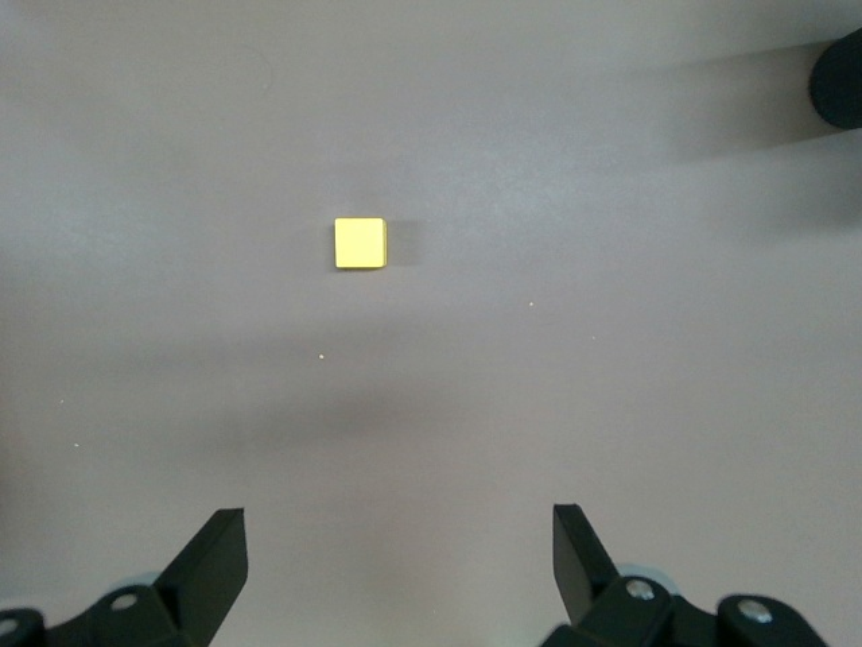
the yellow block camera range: 21.3 inches
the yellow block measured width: 2.1 inches
